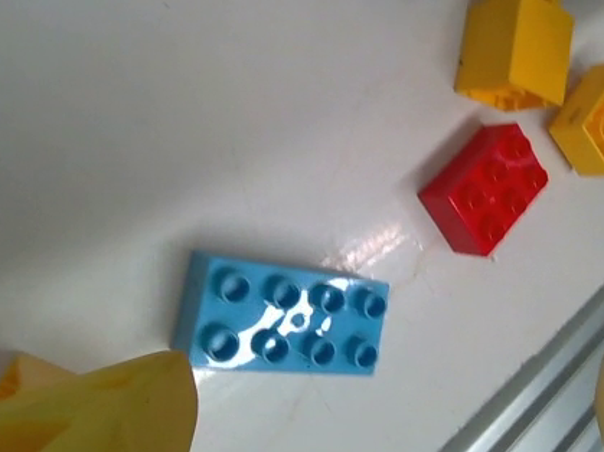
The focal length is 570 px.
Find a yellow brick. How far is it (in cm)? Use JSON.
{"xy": [515, 62], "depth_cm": 21.3}
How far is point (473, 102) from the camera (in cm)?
24.3
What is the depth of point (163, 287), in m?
0.171
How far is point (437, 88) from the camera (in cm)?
23.2
